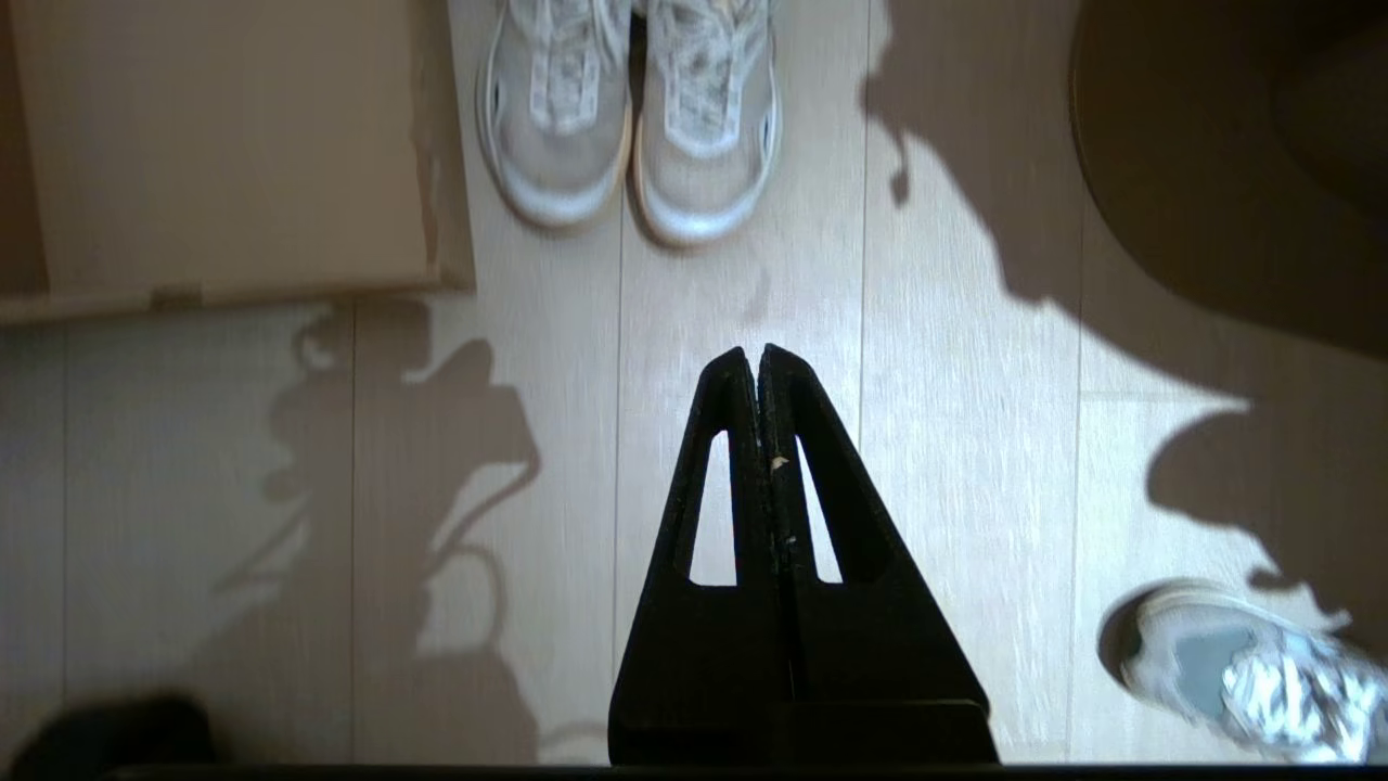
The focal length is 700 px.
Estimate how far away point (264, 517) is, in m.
0.567
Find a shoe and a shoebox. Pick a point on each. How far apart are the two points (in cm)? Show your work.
Shoe: pixel (551, 77), depth ≈ 55.6 cm
Shoebox: pixel (233, 148), depth ≈ 54.9 cm
Difference in the image plane ≈ 25.8 cm
Depth difference = 55.6 − 54.9 = 0.7 cm
Distance = √(difference in the image plane² + depth difference²) = √(25.8² + 0.7²) = 25.8 cm
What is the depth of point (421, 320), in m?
0.579
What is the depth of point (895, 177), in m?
0.642
